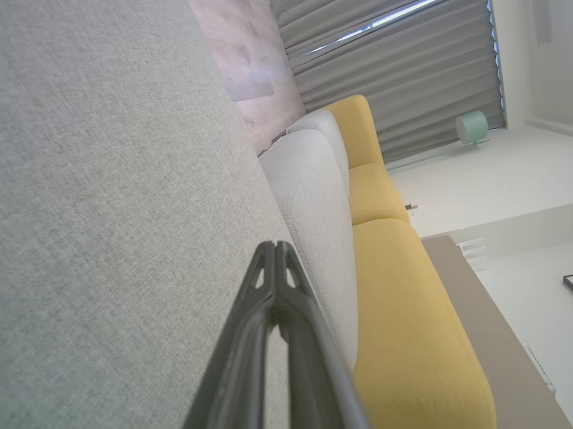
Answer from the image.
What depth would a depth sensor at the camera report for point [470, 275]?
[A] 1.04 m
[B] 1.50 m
B
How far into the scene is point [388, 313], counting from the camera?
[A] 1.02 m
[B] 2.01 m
A
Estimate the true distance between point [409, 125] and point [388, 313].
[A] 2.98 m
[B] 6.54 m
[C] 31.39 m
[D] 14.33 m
A
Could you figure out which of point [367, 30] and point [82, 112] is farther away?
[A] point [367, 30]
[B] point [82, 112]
A
